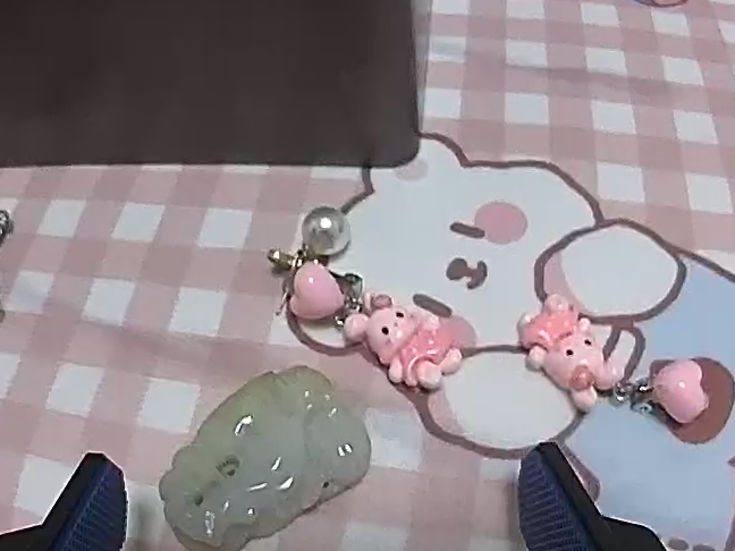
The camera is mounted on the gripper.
Should a claim that the grey metal box seen at (191,17) takes up more space than the pale green jade pendant be corrected?
Options: no | yes
no
At the same distance, could all of the grey metal box seen at (191,17) be captured in a frame sized to just contain the pale green jade pendant?
Options: yes | no
no
To protect a centred gripper from the pink checked cloth seen at (723,84), on which side should a bumper pad go, right or left?
Options: right | left
right
